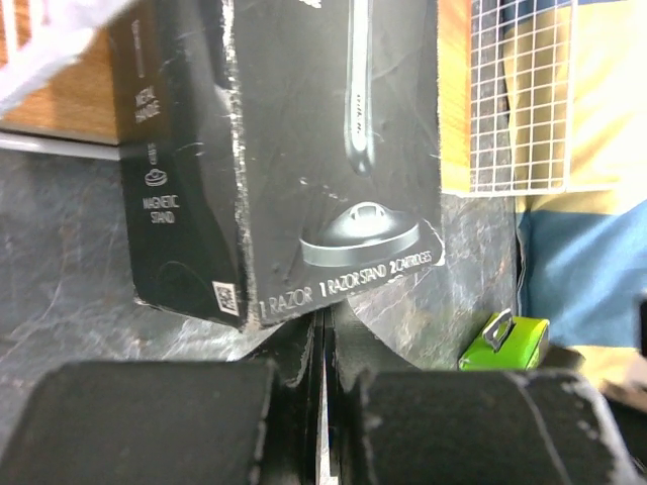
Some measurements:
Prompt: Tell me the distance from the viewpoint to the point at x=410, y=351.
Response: ~27.6 centimeters

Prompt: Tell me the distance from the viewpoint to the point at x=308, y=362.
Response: ~8.0 centimeters

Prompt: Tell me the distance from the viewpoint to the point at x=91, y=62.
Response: ~10.6 centimeters

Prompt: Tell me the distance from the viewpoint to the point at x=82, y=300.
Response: ~11.8 centimeters

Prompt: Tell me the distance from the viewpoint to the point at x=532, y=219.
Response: ~44.6 centimeters

